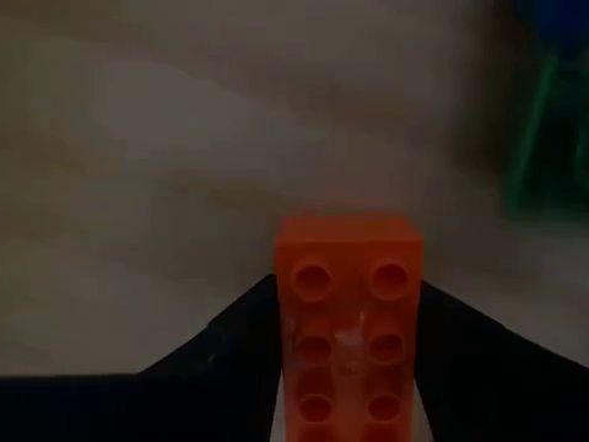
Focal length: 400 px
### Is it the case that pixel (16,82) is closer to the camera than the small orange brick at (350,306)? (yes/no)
No

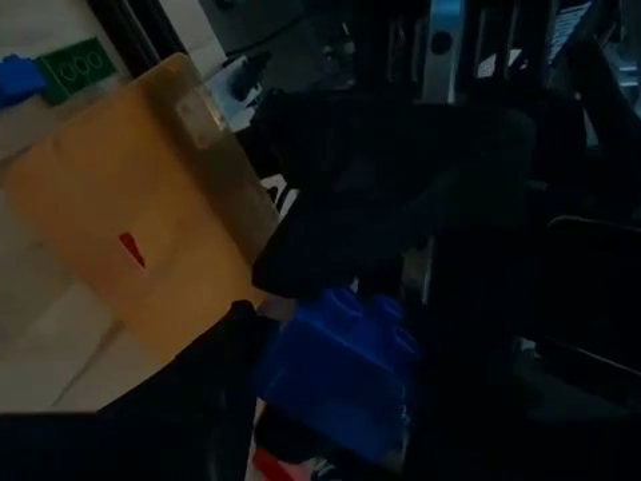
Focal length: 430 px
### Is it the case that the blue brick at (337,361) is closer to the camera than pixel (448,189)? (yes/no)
Yes

